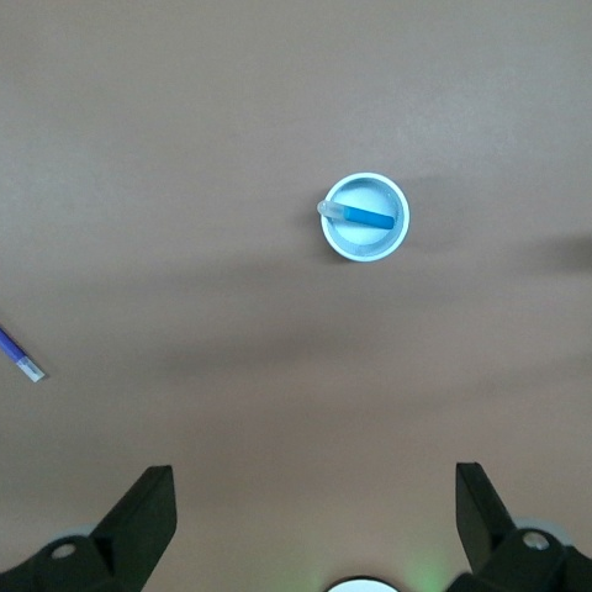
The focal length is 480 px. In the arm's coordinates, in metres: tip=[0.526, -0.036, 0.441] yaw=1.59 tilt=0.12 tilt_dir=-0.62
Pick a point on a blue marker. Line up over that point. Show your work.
Blue marker: at (366, 217)
Where the gripper would land: (360, 270)
Error right in the picture ~ 0.009 m
Error up in the picture ~ 0.068 m
Picture right, in the arm's axes = (cos(yaw), sin(yaw)) = (cos(1.59), sin(1.59)) = (-0.019, 1.000)
Picture up, in the arm's axes = (-sin(yaw), cos(yaw)) = (-1.000, -0.019)
Move = error right * picture right + error up * picture up = 0.009 * (-0.019, 1.000) + 0.068 * (-1.000, -0.019) = (-0.068, 0.008) m
Target = tip + move = (0.526, -0.036) + (-0.068, 0.008) = (0.458, -0.028) m
Distance to move = sqrt((-0.068)**2 + 0.008**2) = 0.068 m
Already lined up (within 0.02 m)? 0.068 >= 0.02, so no
